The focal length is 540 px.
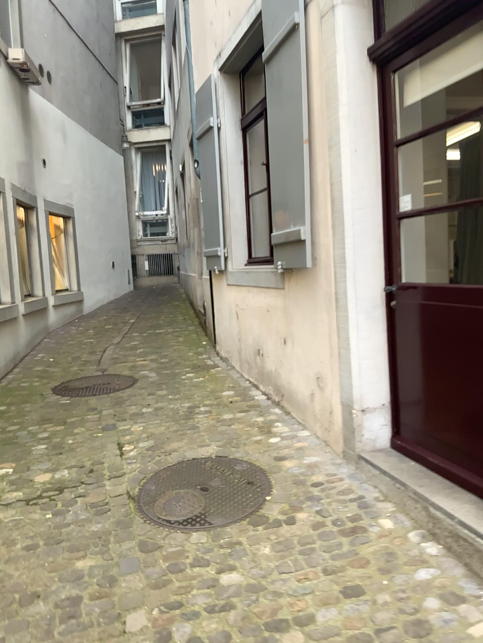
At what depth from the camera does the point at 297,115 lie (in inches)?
123

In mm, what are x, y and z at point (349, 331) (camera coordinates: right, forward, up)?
(583, 2867, -91)

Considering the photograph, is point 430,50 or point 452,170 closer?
point 430,50

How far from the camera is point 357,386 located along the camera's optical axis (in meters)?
2.89

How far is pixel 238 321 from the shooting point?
486cm

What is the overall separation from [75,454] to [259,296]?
70.5 inches

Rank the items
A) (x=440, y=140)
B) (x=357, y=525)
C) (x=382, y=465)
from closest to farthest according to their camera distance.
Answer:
(x=357, y=525), (x=382, y=465), (x=440, y=140)

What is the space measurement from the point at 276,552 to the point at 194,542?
374 millimetres

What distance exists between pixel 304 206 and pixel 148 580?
206cm

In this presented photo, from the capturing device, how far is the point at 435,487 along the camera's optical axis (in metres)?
2.39

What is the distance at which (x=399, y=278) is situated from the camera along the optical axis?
283 cm

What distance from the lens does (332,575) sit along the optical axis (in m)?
2.12

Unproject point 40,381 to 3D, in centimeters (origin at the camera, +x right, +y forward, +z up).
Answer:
(-181, 486, -61)

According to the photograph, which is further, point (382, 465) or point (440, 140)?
point (440, 140)

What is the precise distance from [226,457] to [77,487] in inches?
33.3

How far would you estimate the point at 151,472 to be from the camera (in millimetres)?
3035

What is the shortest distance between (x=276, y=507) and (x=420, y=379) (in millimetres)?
954

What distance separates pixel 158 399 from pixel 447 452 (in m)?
2.37

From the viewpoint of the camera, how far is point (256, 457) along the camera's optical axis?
3152 millimetres

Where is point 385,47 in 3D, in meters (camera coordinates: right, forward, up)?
(0.71, 2.63, 1.31)

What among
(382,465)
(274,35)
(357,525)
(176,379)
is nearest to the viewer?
(357,525)

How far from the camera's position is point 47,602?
6.82 feet

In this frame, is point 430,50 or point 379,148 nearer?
point 430,50
